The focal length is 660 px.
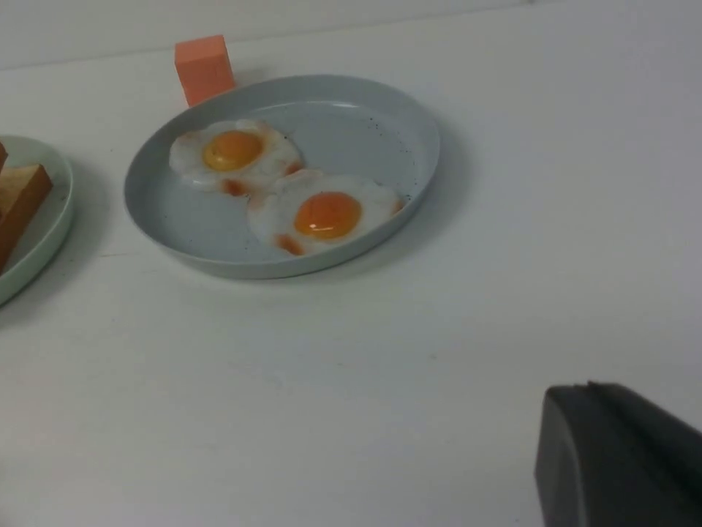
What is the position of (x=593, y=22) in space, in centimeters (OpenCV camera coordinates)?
(17.5, -17.5, 49.4)

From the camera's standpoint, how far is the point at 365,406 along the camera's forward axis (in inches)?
10.85

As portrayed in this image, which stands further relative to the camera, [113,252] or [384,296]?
[113,252]

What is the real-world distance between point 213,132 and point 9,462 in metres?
0.239

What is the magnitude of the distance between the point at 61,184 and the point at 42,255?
3.00 inches

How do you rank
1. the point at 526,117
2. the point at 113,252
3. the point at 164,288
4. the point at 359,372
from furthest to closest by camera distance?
the point at 526,117 → the point at 113,252 → the point at 164,288 → the point at 359,372

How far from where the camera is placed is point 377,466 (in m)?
0.255

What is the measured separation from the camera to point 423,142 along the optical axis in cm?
39.8

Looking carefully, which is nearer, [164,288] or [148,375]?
[148,375]

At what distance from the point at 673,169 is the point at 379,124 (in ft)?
0.558

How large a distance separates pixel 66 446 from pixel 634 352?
0.242 metres

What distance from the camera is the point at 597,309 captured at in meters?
0.298

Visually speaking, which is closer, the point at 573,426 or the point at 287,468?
the point at 573,426

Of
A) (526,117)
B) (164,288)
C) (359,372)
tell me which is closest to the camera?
(359,372)

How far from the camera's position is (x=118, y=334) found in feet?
1.067

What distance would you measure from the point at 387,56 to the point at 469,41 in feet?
0.200

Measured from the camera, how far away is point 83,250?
37.6cm

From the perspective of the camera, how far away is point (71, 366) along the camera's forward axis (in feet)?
1.027

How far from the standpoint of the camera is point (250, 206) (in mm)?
376

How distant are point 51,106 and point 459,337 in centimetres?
38.7

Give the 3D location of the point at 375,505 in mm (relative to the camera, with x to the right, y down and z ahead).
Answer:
(9, 89, 244)

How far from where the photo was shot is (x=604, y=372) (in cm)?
27.4

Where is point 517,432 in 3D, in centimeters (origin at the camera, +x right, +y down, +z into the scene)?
(6.4, 6.5, 25.8)
